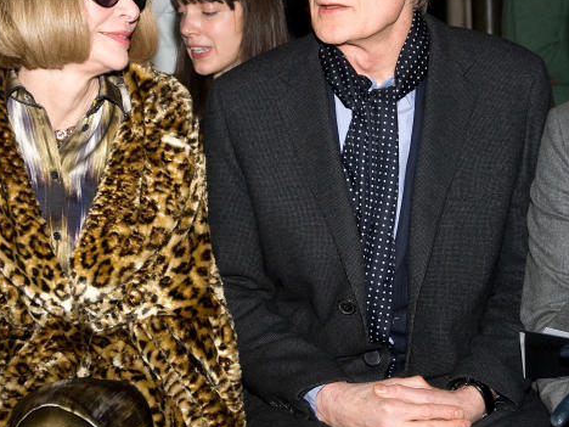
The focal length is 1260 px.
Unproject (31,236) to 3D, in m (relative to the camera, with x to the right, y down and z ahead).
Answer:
(-0.52, 0.05, 2.64)

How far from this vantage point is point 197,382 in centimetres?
270

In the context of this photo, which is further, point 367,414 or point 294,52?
point 294,52

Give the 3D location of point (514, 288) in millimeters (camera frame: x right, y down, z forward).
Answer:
(554, 181, 3018)

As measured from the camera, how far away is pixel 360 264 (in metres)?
2.86

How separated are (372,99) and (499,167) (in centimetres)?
34

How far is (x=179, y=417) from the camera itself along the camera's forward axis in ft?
8.75

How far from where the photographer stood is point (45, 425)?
2.31m

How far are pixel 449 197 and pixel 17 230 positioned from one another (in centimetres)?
98

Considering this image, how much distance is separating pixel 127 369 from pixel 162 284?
202mm

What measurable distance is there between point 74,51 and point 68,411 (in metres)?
0.83

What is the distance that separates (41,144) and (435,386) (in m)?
1.04

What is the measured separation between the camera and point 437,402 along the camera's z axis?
104 inches

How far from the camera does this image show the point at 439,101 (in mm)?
2980

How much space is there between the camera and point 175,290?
9.03 feet

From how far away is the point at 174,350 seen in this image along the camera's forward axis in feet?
8.87

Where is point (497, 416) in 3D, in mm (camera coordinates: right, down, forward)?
(466, 443, 2750)

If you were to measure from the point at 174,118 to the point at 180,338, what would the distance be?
50 centimetres

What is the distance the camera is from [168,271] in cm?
275
